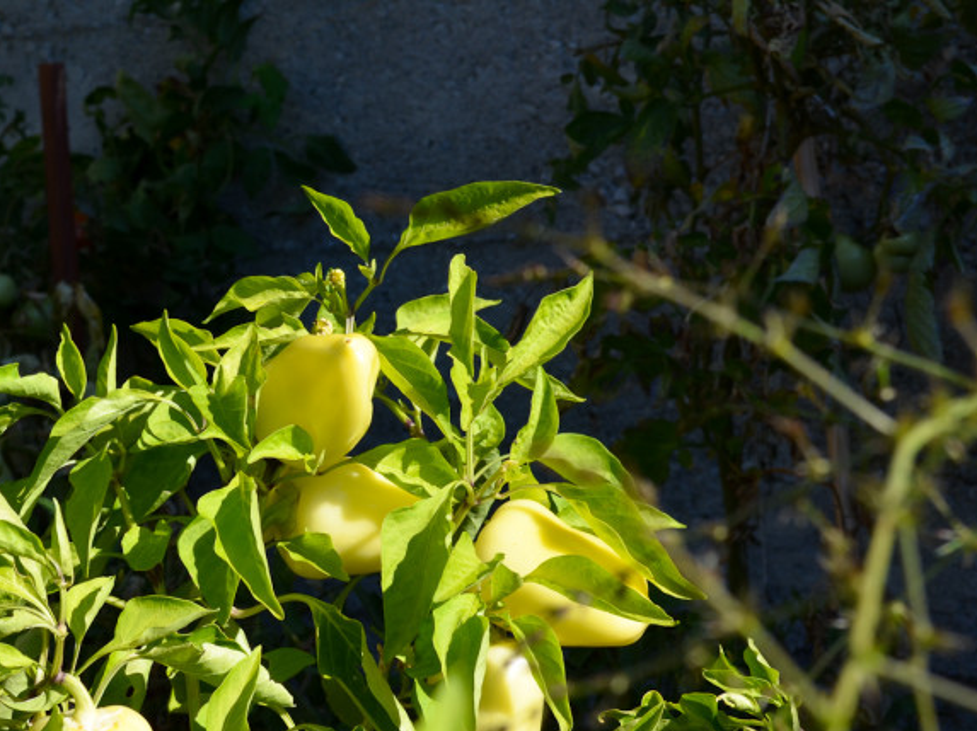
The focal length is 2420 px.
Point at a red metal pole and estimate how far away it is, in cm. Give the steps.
Pixel: (58, 174)
Edge pixels: (50, 65), (65, 283)
Apparent span = sqrt((65 - 50)**2 + (283 - 65)**2) = 219 px
True span ~ 18.7 cm
Depth = focal length * true span / apparent span = 2420 * 18.7 / 219 = 206.6 cm
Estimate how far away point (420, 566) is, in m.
1.001
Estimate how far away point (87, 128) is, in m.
2.531
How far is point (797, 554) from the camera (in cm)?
216.7
